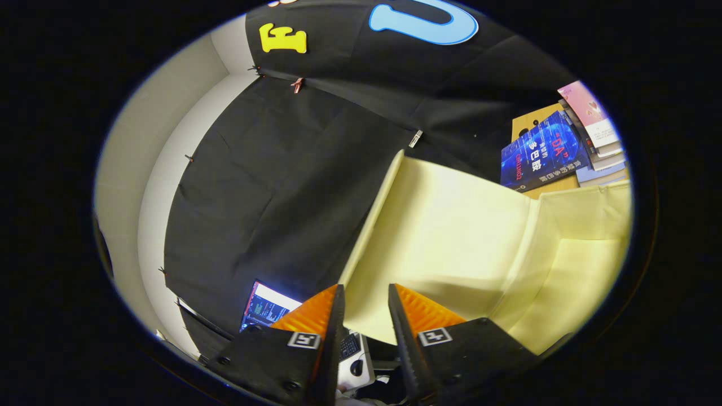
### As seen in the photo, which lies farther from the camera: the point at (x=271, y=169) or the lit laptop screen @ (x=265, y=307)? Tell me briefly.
That would be the point at (x=271, y=169).

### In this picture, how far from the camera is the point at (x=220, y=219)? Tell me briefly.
Depth: 78.3 centimeters.

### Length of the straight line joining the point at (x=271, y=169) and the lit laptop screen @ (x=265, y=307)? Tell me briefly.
The distance is about 75.1 centimeters.

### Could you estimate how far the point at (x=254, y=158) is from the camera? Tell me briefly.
About 82.0 centimeters.

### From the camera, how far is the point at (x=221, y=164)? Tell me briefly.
Its depth is about 79.6 centimeters.

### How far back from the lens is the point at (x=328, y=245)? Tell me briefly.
Around 82.9 centimeters.

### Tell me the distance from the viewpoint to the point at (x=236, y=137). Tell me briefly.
81.0 centimeters, roughly.

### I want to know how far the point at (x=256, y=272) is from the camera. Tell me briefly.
It's roughly 79.5 centimeters from the lens.

